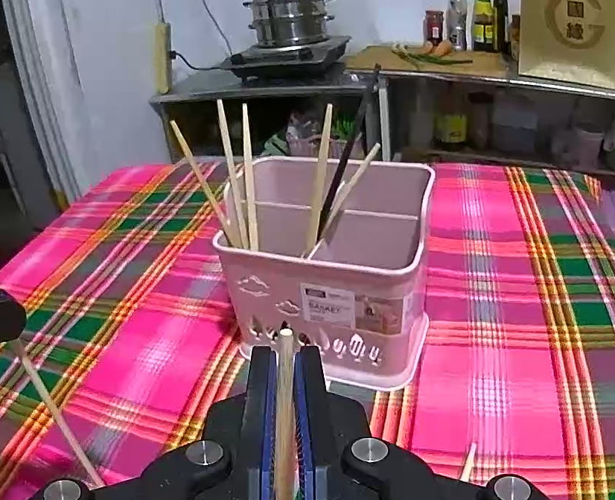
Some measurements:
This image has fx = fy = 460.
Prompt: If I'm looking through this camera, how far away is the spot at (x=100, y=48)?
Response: Roughly 115.0cm.

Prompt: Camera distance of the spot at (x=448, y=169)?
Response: Roughly 65.0cm.

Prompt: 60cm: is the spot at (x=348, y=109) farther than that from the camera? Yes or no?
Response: Yes.

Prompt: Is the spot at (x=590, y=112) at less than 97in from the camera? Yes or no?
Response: Yes.

